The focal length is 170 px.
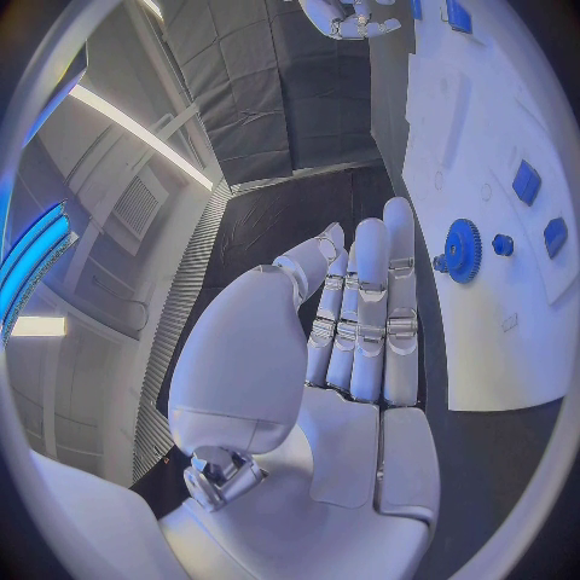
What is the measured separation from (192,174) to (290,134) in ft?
3.528

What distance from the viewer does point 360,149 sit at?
0.948m

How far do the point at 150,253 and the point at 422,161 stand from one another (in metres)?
2.086

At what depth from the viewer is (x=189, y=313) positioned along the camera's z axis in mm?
939

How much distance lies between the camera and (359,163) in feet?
3.388

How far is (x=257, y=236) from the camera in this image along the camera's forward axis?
102.0 centimetres

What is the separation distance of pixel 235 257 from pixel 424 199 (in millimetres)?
994

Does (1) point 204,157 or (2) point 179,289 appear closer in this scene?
(2) point 179,289

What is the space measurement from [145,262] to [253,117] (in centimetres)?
151.0

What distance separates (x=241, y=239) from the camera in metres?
1.058

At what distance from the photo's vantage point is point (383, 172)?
3.033 feet

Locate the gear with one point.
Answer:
[460,250]

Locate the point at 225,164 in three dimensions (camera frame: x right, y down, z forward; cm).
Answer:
(-55.0, -81.7, 111.4)

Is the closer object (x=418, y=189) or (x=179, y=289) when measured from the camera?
(x=418, y=189)

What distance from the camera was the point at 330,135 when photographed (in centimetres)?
91.6

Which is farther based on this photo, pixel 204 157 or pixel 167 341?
pixel 204 157

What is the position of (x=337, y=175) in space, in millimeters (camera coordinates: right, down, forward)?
(311, -656, 1036)

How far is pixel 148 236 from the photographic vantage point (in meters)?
1.358
